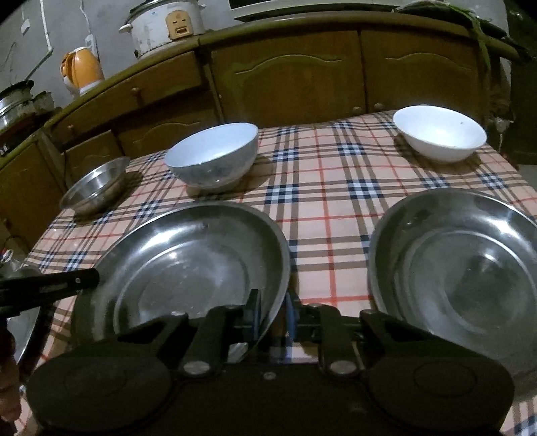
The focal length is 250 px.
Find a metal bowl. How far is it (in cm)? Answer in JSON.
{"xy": [453, 256], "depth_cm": 17.7}
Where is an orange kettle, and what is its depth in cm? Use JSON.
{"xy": [86, 76], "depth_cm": 61.8}
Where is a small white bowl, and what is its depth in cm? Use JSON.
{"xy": [234, 153], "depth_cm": 26.3}
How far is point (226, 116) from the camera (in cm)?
60.5
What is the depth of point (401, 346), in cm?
6.0
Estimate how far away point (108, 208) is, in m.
0.38
